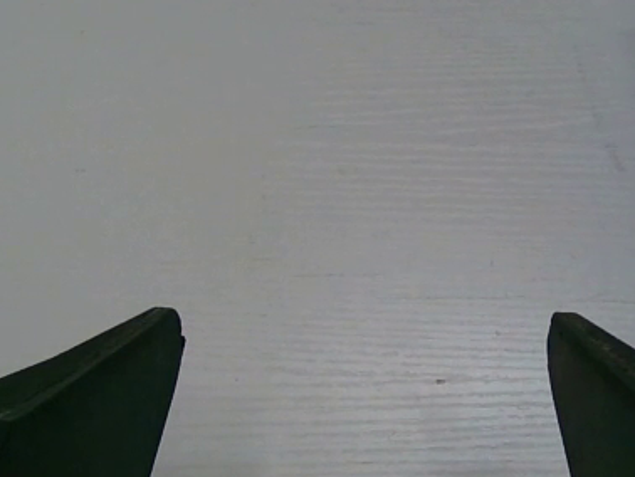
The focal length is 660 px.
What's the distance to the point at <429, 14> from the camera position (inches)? approx. 11.3 in
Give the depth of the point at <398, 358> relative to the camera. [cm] approx. 21.6 cm
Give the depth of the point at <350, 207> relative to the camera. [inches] approx. 9.6 in
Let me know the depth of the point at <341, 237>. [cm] approx. 23.9 cm
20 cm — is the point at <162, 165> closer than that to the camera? no
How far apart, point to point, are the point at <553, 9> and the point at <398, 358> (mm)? approx. 173 mm
